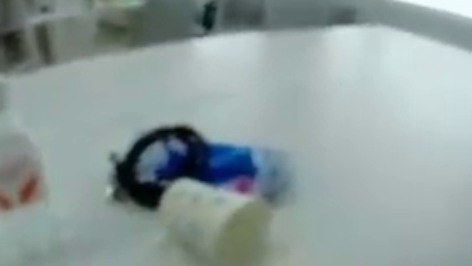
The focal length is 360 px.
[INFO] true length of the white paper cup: 10.0 centimeters
